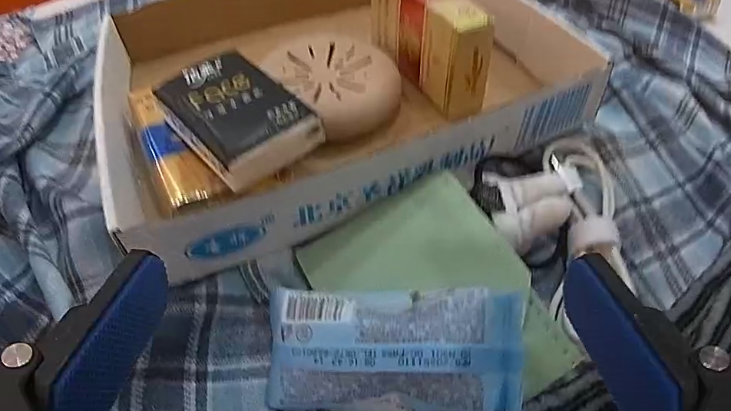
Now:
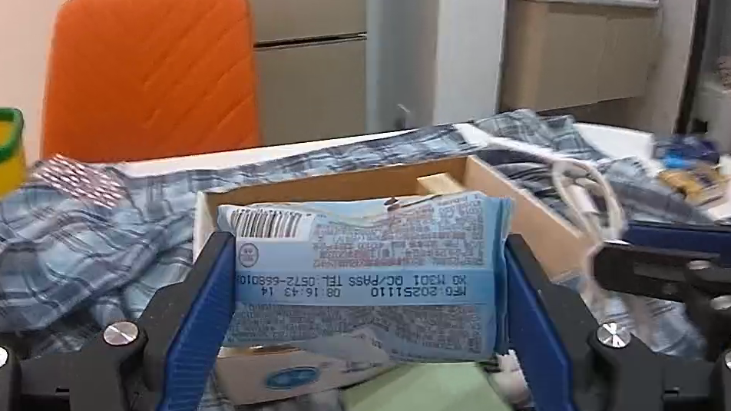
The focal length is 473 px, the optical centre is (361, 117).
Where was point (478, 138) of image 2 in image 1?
out of view
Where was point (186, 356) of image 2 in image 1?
on the gripper
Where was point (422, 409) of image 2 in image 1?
[407, 269]
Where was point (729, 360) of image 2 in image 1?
on the gripper
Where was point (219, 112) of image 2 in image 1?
out of view
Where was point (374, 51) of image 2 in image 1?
out of view
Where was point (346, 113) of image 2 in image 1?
out of view
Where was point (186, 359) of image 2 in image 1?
on the gripper
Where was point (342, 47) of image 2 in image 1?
out of view
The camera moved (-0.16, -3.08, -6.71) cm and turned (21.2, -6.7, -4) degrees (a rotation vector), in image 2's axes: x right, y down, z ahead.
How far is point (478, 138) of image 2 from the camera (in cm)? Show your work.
Match in image 1: out of view, so can't triangulate
Depth by eye ~ 56.1 cm
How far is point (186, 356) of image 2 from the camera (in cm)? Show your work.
Match in image 1: it moves with the camera, so can't triangulate
Depth by eye ~ 7.4 cm
